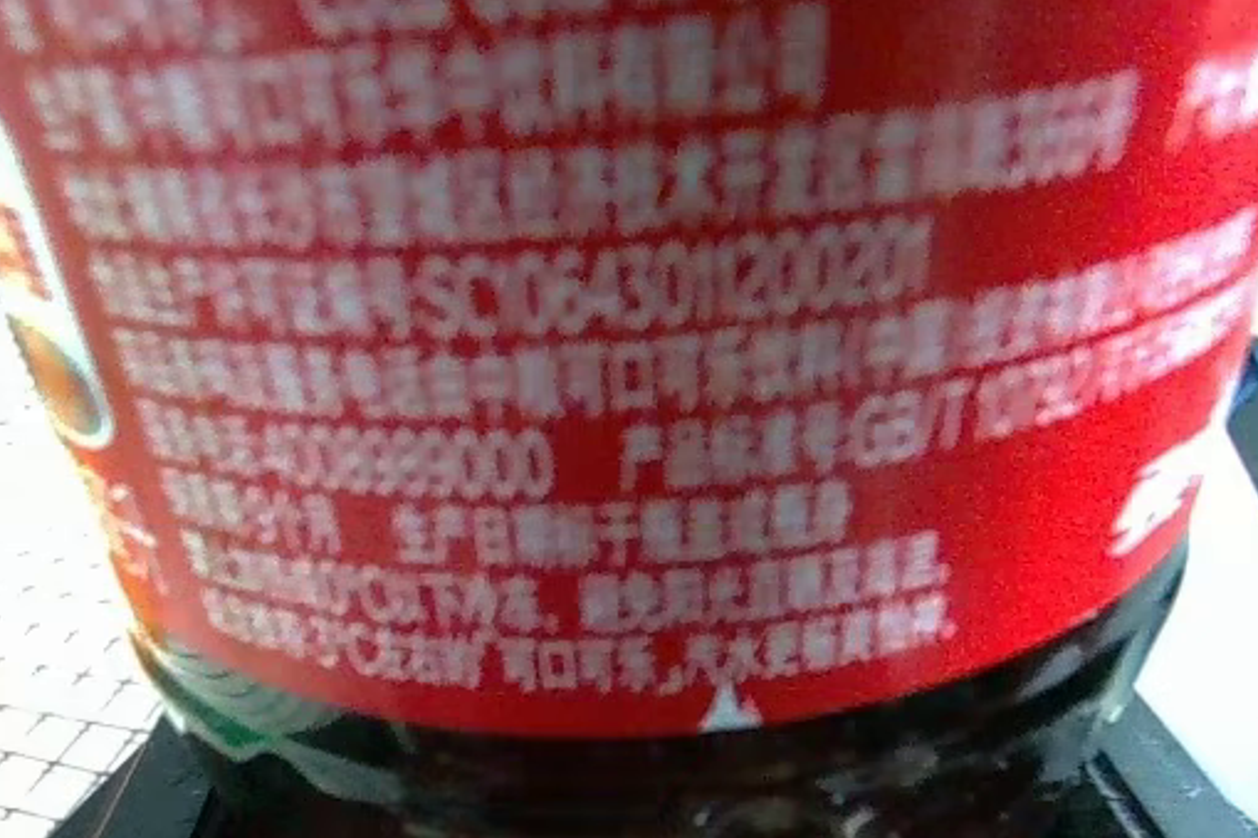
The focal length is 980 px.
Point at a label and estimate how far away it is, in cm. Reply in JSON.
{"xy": [579, 352], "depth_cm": 4.1}
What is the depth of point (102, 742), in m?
0.21
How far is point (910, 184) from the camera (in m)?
0.04
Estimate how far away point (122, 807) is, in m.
0.07
